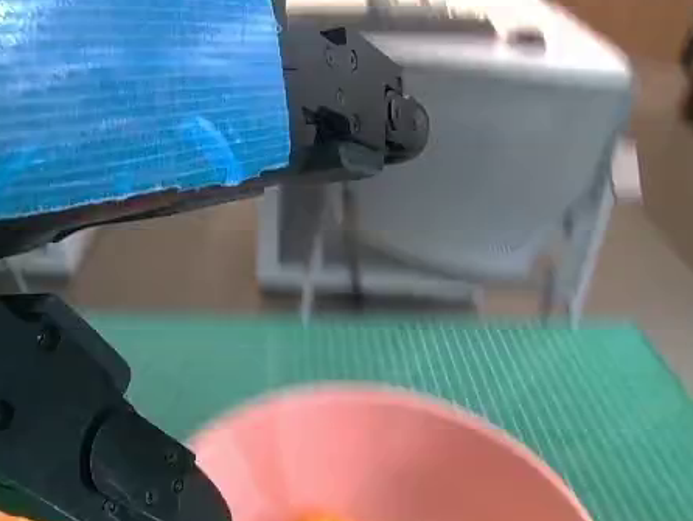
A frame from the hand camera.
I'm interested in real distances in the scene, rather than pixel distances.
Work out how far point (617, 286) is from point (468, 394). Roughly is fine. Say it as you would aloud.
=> one hundred fifty-six centimetres
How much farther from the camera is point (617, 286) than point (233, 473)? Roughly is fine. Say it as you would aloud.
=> one hundred fifty-seven centimetres
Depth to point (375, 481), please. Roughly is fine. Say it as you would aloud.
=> thirty-three centimetres
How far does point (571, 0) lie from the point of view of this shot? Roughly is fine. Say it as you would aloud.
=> three hundred thirty-one centimetres
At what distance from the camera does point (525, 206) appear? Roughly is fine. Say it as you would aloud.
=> one hundred five centimetres
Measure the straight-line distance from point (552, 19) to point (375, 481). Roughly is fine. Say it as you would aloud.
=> one hundred twenty-one centimetres
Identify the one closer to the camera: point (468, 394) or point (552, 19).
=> point (468, 394)
